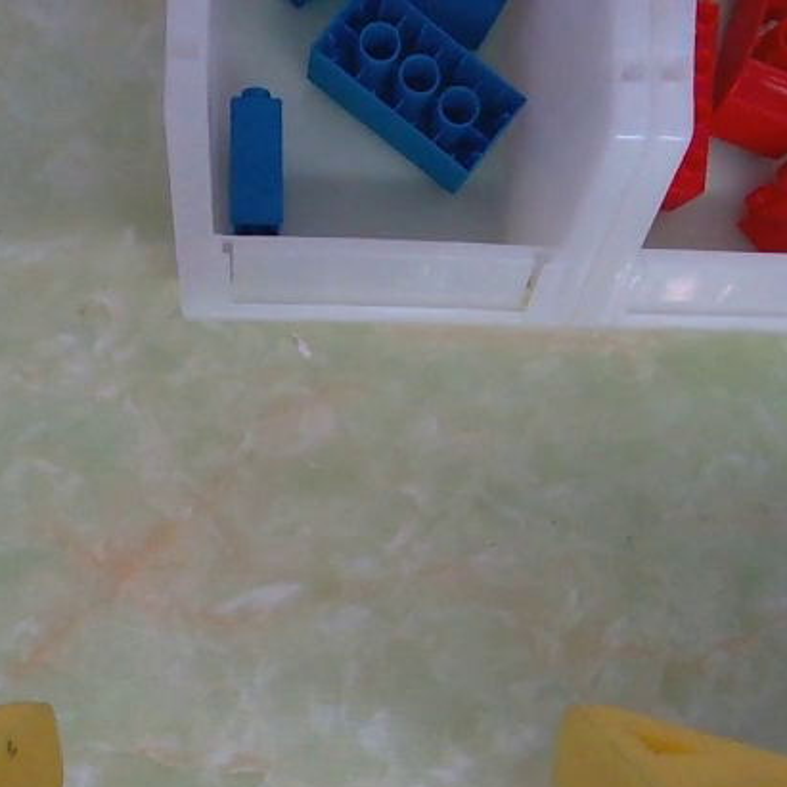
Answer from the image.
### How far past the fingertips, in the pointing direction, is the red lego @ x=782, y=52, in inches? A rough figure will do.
9 inches.

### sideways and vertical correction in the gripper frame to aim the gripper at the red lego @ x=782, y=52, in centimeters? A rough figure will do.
16 centimeters right, 7 centimeters up.

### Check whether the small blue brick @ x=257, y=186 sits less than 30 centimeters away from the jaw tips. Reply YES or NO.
YES.

